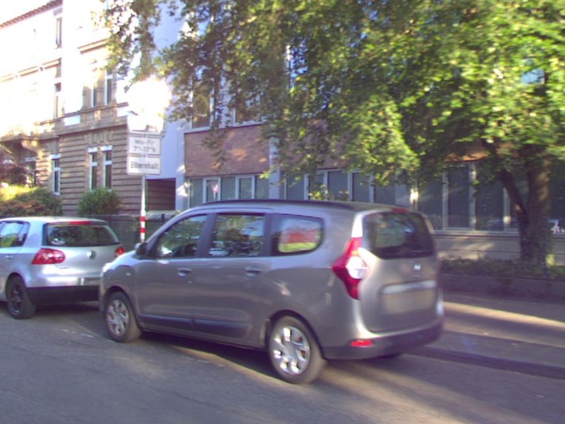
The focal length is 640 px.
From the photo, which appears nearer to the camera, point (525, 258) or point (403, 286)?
point (403, 286)

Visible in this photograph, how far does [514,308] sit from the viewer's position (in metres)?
9.77

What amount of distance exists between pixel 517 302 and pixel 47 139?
27.8 meters

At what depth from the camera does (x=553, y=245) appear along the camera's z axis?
12.1 meters

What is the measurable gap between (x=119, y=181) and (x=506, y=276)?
2040 centimetres

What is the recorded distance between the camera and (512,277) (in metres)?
11.0

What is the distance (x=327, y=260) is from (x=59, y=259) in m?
5.21

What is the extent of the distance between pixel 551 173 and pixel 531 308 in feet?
8.56

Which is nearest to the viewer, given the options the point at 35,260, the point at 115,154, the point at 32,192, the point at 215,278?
the point at 215,278

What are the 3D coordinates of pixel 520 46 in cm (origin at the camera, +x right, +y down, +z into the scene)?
(300, -203, 803)

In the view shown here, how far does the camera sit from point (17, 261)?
9.43 metres

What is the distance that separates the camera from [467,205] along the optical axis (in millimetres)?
15839

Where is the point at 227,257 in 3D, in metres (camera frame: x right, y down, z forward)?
(-0.55, 0.44, 6.48)

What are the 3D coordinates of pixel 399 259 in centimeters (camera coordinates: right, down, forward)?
(104, 41, 573)

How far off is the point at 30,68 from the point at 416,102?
29.2 m

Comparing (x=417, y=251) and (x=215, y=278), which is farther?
(x=215, y=278)

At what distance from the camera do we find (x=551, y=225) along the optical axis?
11.9 metres

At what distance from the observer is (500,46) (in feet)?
27.1

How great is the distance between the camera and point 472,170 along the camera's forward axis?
13.9 m

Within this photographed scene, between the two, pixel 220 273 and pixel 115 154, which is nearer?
pixel 220 273

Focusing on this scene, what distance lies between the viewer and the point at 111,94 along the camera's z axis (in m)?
28.3

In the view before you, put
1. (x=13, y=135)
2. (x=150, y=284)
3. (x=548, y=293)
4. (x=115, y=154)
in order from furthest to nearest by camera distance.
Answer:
1. (x=13, y=135)
2. (x=115, y=154)
3. (x=548, y=293)
4. (x=150, y=284)

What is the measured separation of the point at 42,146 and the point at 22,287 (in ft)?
85.5
